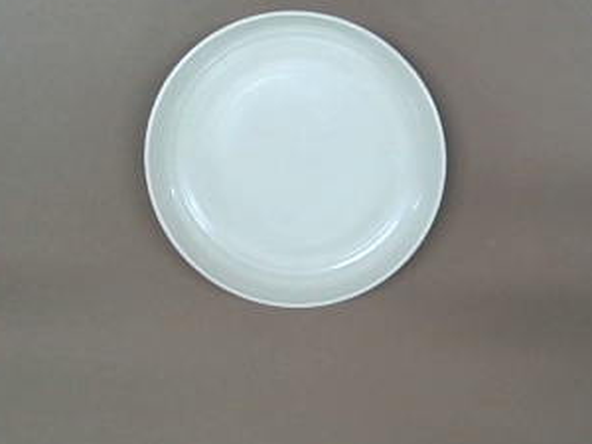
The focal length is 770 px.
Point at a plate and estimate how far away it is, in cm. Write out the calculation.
Location: (295, 154)
Endpoints: (145, 159), (444, 159)
Size in the image = 444 − 145 = 299 px
Actual size ≈ 19.8 cm
Distance = focal length × actual size ÷ size in the image = 770 × 19.8 ÷ 299 = 51.0 cm
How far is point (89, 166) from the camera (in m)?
0.529
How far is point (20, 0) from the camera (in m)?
0.503
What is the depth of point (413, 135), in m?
0.512
